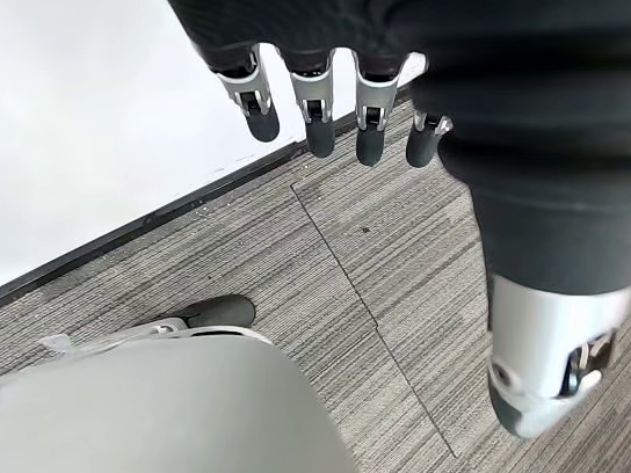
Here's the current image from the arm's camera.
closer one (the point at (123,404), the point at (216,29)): The point at (216,29)
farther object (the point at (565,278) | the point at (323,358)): The point at (323,358)
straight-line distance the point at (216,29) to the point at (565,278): 8.6 centimetres
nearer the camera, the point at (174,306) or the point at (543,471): The point at (174,306)
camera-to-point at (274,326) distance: 58.7 centimetres
